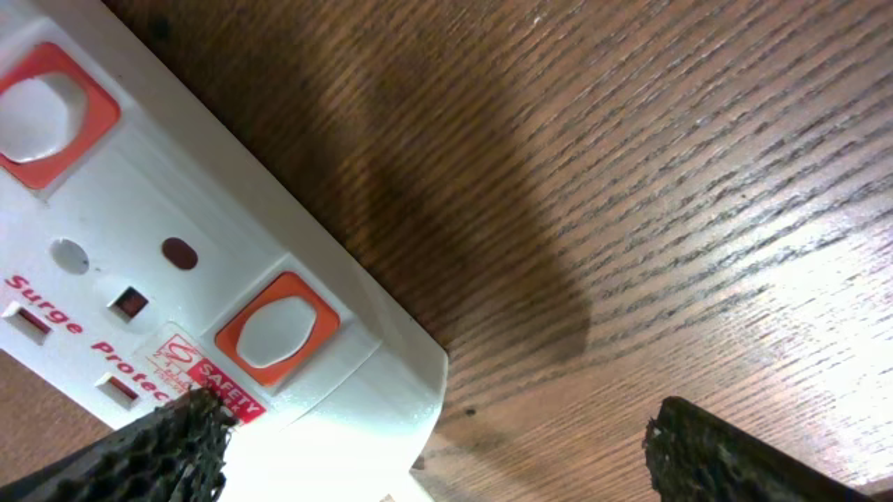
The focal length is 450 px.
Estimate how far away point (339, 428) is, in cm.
9.9
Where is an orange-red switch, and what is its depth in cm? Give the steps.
Pixel: (283, 325)
Edges: (241, 367), (316, 292)
Size in pixels = sqrt((316 - 241)**2 + (367 - 292)**2) = 106 px
Physical size ~ 2.2 cm
Distance from the camera = focal length * physical size / size in pixels = 450 * 2.2 / 106 = 9.3 cm
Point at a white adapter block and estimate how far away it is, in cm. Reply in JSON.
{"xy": [182, 285], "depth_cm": 8.7}
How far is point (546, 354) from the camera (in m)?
0.12
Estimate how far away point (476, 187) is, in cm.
10.0
